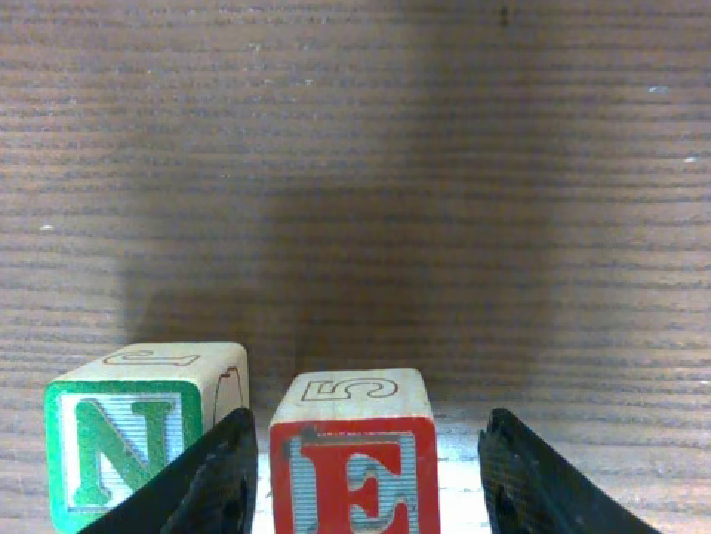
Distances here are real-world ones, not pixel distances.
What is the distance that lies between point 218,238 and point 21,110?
0.056 meters

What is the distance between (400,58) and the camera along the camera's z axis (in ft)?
0.357

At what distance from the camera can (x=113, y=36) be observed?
0.367ft

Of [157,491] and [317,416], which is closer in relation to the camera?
[157,491]

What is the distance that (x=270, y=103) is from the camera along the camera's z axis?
0.111 metres

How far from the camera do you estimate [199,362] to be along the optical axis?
97 mm

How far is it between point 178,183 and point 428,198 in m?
0.059

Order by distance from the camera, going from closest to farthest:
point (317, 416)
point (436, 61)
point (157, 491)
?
point (157, 491), point (317, 416), point (436, 61)

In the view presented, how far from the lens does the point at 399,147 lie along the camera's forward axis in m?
0.110

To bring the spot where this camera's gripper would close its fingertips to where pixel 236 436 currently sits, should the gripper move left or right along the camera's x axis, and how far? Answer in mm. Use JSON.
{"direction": "left", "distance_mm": 22}

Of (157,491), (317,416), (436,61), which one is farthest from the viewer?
(436,61)

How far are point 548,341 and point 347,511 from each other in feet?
0.196

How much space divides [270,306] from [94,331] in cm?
4.4

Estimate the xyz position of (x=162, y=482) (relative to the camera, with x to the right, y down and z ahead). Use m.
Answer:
(-0.027, 0.030, 0.067)

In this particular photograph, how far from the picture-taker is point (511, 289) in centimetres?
11.1

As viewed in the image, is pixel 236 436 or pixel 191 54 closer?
pixel 236 436

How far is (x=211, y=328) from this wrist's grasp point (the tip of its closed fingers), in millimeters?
45

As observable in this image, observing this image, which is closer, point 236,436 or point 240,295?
point 236,436

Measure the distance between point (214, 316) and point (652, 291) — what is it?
0.103m

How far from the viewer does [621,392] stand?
0.366ft

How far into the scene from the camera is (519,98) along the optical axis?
0.108 meters

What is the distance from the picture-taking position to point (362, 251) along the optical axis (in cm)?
11.2

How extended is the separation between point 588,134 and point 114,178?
11.0 centimetres

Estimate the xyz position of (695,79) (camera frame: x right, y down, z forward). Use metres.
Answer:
(0.077, -0.042, 0.106)

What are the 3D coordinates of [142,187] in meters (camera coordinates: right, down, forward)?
(-0.050, -0.019, 0.114)

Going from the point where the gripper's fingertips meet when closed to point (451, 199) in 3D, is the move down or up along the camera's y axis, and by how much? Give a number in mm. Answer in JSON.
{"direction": "up", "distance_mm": 49}

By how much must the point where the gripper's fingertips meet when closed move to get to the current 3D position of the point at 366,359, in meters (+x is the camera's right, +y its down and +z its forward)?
(0.002, -0.012, 0.019)
